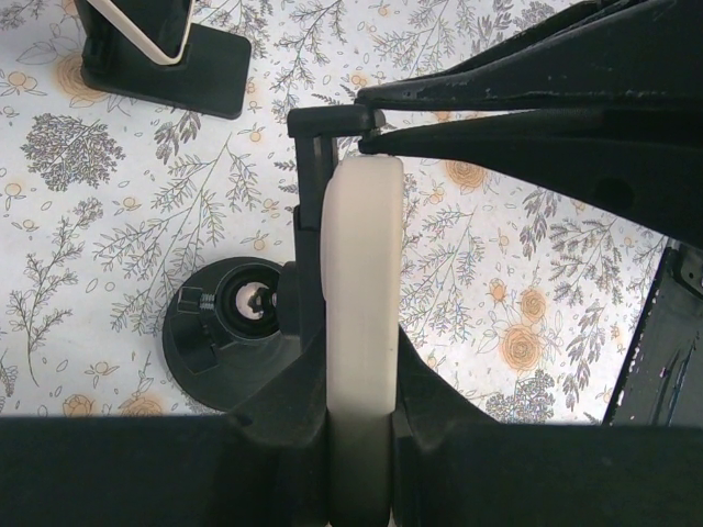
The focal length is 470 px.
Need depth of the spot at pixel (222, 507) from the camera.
It's 4 centimetres away.
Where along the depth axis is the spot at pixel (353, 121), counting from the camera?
Looks like 13 centimetres.
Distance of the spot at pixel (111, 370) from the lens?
Its depth is about 32 centimetres.
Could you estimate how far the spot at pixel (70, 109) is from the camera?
The spot at pixel (70, 109) sits about 35 centimetres away.
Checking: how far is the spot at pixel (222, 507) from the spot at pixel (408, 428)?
About 3 centimetres.
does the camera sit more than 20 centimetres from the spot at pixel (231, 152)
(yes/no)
Yes
